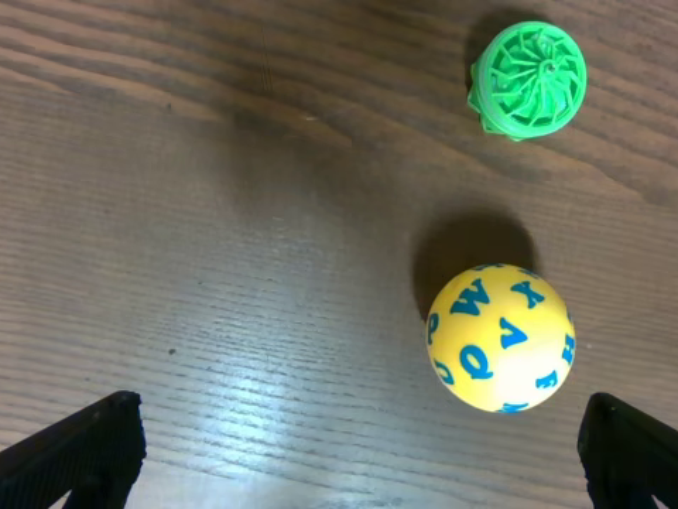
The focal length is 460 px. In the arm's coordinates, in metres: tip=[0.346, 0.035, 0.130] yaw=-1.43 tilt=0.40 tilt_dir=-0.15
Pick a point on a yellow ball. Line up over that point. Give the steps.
Yellow ball: at (500, 330)
Where the gripper would land: (321, 302)
Offset right in the picture ≈ 0.068 m
Offset up in the picture ≈ -0.002 m
Picture right, in the arm's axes = (cos(yaw), sin(yaw)) = (cos(-1.43), sin(-1.43)) = (0.140, -0.990)
Picture up, in the arm's axes = (-sin(yaw), cos(yaw)) = (0.990, 0.140)
Move = offset right * picture right + offset up * picture up = 0.068 * (0.140, -0.990) + (-0.002) * (0.990, 0.140) = (0.008, -0.068) m
Goal = tip + move = (0.346, 0.035) + (0.008, -0.068) = (0.354, -0.033) m
Length of the move = sqrt(0.008^2 + (-0.068)^2) = 0.068 m
Lined up before the move (within 0.02 m)? 0.068 >= 0.02, so no
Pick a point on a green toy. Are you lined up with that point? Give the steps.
Green toy: at (528, 71)
Where the gripper would land: (321, 302)
Offset right in the picture ≈ 0.091 m
Offset up in the picture ≈ 0.109 m
Picture right, in the arm's axes = (cos(yaw), sin(yaw)) = (cos(-1.43), sin(-1.43)) = (0.140, -0.990)
Picture up, in the arm's axes = (-sin(yaw), cos(yaw)) = (0.990, 0.140)
Move = offset right * picture right + offset up * picture up = 0.091 * (0.140, -0.990) + 0.109 * (0.990, 0.140) = (0.121, -0.075) m
Goal = tip + move = (0.346, 0.035) + (0.121, -0.075) = (0.467, -0.040) m
Length of the move = sqrt(0.121^2 + (-0.075)^2) = 0.142 m
Lined up (within 0.02 m)? 0.142 >= 0.02, so no
